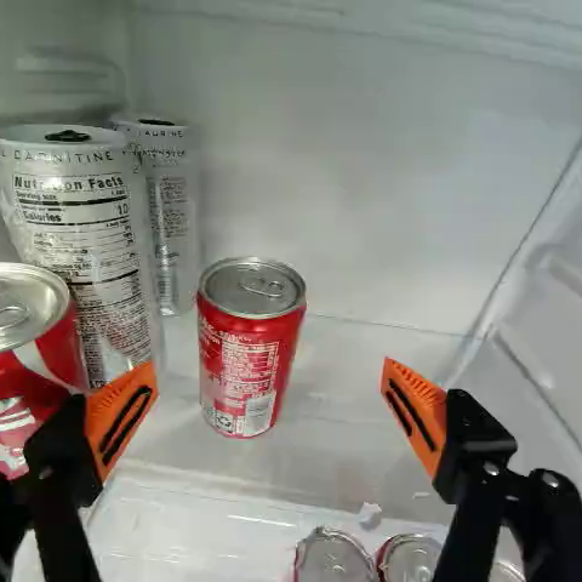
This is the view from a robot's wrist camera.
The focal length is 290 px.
Query: Tell me if the small red can would slide into a 1 inch opening without touching the sides. Return a boolean.
Result: False
Query: How much length does the small red can have?
Result: Approximately 4.4 inches
